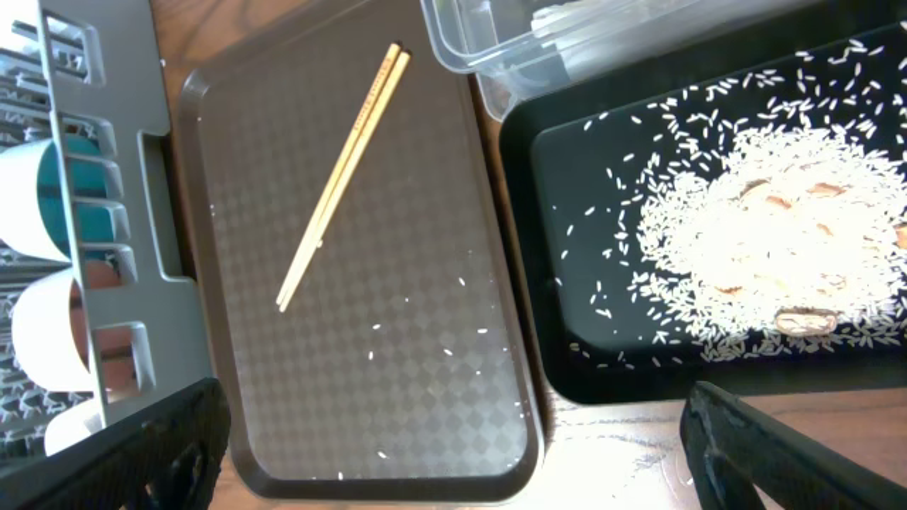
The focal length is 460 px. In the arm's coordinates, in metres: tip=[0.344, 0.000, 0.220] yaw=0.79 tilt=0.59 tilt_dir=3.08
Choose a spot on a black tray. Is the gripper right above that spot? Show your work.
Black tray: at (569, 255)
Spot straight below the gripper: (590, 308)
Offset right in the image ~ -0.014 m
Offset up in the image ~ 0.035 m
Image right, in the arm's axes = (cos(yaw), sin(yaw)) = (cos(0.79), sin(0.79)) = (0.704, 0.710)
Image up, in the arm's axes = (-sin(yaw), cos(yaw)) = (-0.710, 0.704)
Move = offset right * image right + offset up * image up = -0.014 * (0.704, 0.710) + 0.035 * (-0.710, 0.704) = (-0.035, 0.015) m
Target = tip + move = (0.344, 0.000) + (-0.035, 0.015) = (0.309, 0.015) m
Distance to move = sqrt((-0.035)**2 + 0.015**2) = 0.038 m
Lined up (within 0.02 m)? 0.038 >= 0.02, so no
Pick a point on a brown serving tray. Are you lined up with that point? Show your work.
Brown serving tray: at (424, 284)
Spot straight below the gripper: (590, 308)
Offset right in the image ~ -0.122 m
Offset up in the image ~ 0.013 m
Image right, in the arm's axes = (cos(yaw), sin(yaw)) = (cos(0.79), sin(0.79)) = (0.704, 0.710)
Image up, in the arm's axes = (-sin(yaw), cos(yaw)) = (-0.710, 0.704)
Move = offset right * image right + offset up * image up = -0.122 * (0.704, 0.710) + 0.013 * (-0.710, 0.704) = (-0.095, -0.077) m
Target = tip + move = (0.344, 0.000) + (-0.095, -0.077) = (0.249, -0.077) m
Distance to move = sqrt((-0.095)**2 + (-0.077)**2) = 0.122 m
Lined up (within 0.02 m)? 0.122 >= 0.02, so no
